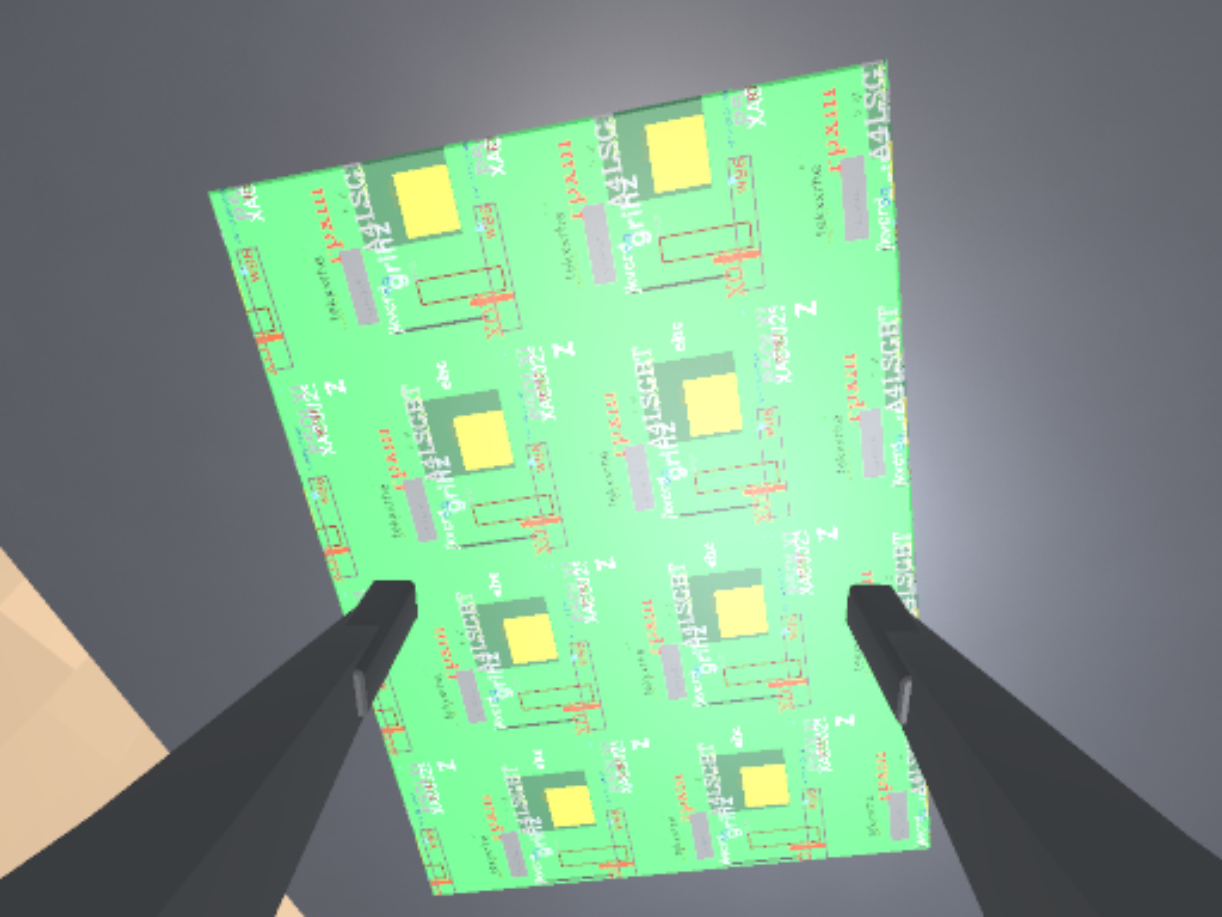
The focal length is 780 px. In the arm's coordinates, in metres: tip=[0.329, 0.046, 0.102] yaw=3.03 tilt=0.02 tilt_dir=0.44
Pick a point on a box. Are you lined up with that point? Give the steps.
Box: pixel (612, 471)
Going straight down, the gripper lands at: (635, 497)
Error right in the picture ≈ -0.006 m
Error up in the picture ≈ 0.006 m
Picture right, in the arm's axes = (cos(yaw), sin(yaw)) = (cos(3.03), sin(3.03)) = (-0.994, 0.111)
Picture up, in the arm's axes = (-sin(yaw), cos(yaw)) = (-0.111, -0.994)
Move = error right × picture right + error up × picture up = -0.006 × (-0.994, 0.111) + 0.006 × (-0.111, -0.994) = (0.005, -0.007) m
New position = tip + move = (0.329, 0.046) + (0.005, -0.007) = (0.334, 0.039) m
Distance to move = √(0.005² + (-0.007)²) = 0.009 m
Lined up (within 0.02 m)? 0.009 < 0.02, so yes
